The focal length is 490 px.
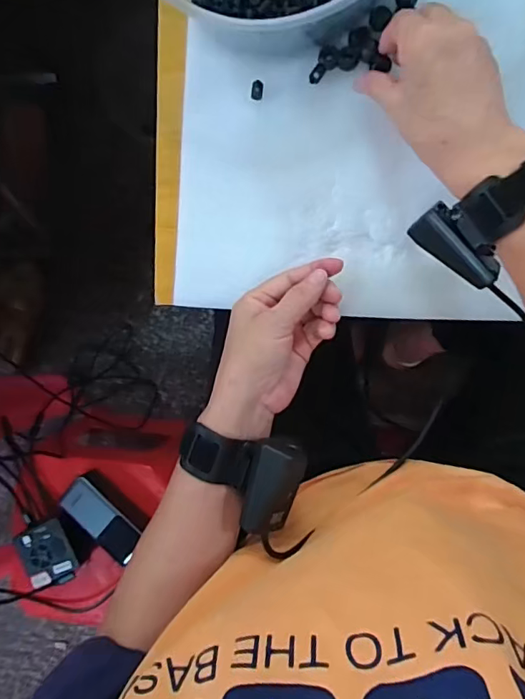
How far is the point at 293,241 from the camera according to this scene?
44.5cm

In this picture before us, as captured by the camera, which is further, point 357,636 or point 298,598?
point 298,598

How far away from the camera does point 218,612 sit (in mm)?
307

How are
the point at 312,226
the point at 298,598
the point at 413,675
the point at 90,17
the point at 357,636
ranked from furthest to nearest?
the point at 90,17 → the point at 312,226 → the point at 298,598 → the point at 357,636 → the point at 413,675

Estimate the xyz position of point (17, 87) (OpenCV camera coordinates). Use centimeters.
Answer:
(-47.8, -51.1, 93.8)

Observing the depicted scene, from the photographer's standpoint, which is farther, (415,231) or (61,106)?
(61,106)

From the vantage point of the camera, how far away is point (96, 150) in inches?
43.32

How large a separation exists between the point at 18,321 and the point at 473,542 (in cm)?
107.9

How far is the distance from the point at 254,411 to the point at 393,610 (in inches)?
6.39

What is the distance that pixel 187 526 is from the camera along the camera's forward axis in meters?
0.38

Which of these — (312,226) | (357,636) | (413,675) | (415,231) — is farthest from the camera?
(312,226)

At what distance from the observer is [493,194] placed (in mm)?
320

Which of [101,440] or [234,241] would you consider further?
[101,440]

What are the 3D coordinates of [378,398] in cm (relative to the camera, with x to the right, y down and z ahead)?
(21.1, 8.9, 90.4)

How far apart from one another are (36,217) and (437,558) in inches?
41.14

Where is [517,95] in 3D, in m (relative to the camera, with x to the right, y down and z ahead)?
(0.207, -0.207, 0.401)

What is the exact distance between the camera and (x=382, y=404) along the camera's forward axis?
90.4 centimetres

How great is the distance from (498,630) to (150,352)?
3.016 ft

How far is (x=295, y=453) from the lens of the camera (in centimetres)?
35.3

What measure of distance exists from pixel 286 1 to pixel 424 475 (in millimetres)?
426

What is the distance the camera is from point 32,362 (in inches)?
45.85

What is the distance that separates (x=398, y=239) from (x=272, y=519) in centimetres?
25.7

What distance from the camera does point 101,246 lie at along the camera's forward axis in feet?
3.82
